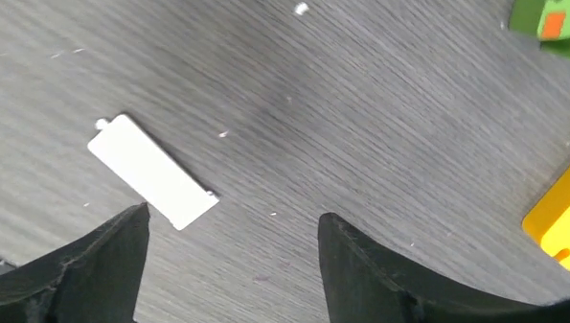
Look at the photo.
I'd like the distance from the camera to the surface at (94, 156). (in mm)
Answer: about 184mm
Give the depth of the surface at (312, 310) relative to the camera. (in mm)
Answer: about 242mm
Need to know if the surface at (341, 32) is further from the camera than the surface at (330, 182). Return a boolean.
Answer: false
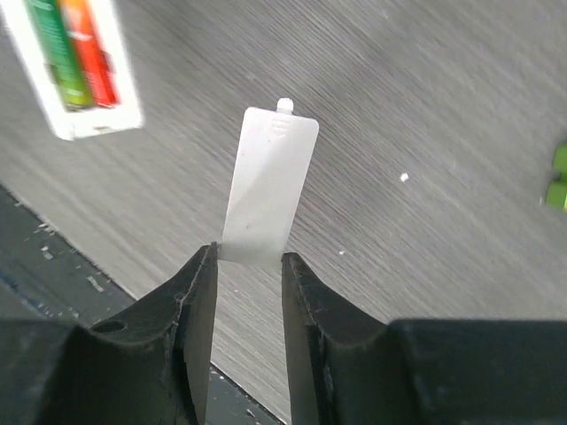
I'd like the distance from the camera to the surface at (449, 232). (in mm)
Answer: about 250mm
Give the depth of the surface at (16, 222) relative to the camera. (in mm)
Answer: about 270mm
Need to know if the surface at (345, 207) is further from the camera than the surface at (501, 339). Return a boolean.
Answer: true
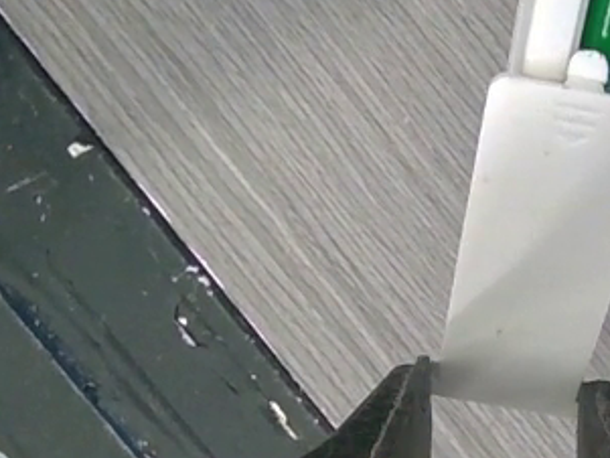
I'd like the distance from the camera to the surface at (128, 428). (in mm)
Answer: about 316mm
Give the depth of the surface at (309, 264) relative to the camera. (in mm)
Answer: about 286mm
